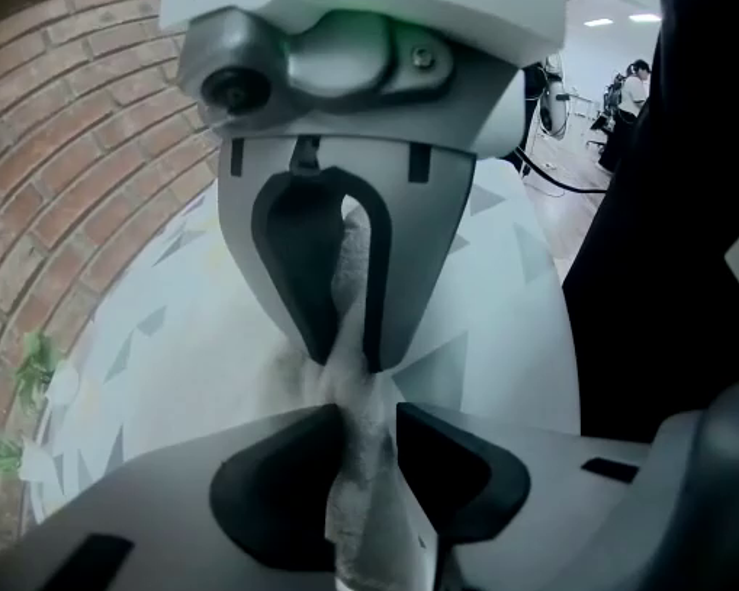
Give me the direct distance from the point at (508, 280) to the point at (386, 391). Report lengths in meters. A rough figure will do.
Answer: ~0.12 meters
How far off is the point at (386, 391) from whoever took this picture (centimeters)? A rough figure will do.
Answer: ~12 centimeters
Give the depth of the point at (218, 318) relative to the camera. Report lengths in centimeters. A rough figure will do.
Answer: ~17 centimeters
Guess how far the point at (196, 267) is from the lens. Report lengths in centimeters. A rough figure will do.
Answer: ~23 centimeters
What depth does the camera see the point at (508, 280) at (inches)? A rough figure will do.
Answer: ~6 inches
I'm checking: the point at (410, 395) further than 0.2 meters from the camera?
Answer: No
